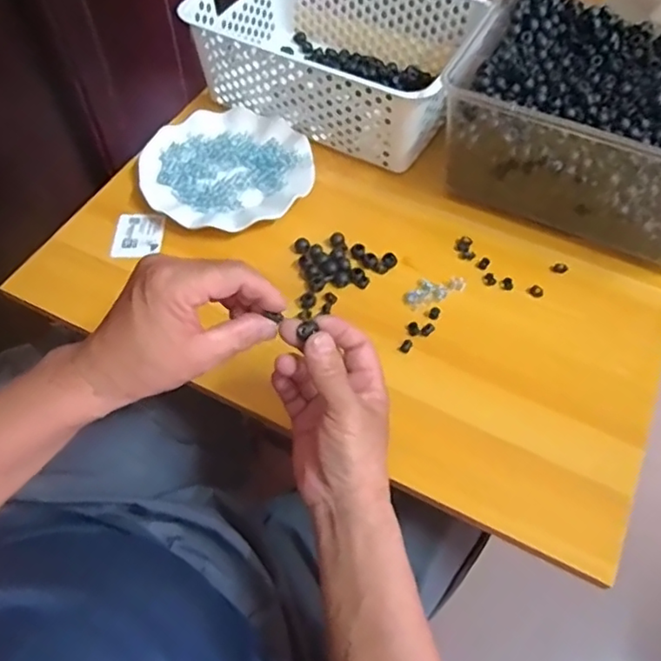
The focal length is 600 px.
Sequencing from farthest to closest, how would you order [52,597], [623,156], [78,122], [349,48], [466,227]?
[78,122]
[349,48]
[466,227]
[623,156]
[52,597]

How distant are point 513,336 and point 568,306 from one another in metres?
0.068

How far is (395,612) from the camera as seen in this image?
37.0cm

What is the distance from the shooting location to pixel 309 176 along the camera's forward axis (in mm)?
641

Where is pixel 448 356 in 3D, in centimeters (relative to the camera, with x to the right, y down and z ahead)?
(10.7, 2.3, 54.2)

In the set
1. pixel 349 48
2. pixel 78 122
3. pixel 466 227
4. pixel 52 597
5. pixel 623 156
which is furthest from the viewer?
pixel 78 122

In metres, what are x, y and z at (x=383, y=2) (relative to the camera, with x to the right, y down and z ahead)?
(0.065, -0.400, 0.728)

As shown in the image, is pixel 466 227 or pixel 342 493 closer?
pixel 342 493

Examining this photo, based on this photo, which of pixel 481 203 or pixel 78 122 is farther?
pixel 78 122

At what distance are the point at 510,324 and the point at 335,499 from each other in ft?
0.851

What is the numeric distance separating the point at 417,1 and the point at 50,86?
2.010 ft

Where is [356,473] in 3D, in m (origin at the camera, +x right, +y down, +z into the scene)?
(0.017, 0.096, 0.401)

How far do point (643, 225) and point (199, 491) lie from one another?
48.5 cm

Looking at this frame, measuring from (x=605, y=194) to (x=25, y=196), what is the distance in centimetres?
94.3

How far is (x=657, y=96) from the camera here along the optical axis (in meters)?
0.624

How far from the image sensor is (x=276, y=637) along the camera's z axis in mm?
474

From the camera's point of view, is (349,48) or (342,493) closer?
(342,493)

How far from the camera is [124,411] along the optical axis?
62.1 centimetres

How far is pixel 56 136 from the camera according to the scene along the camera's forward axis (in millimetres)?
1029

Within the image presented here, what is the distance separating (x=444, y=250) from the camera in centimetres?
61.3

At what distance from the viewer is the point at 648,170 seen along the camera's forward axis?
0.587m

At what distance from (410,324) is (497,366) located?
86 millimetres

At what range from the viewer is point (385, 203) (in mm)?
649
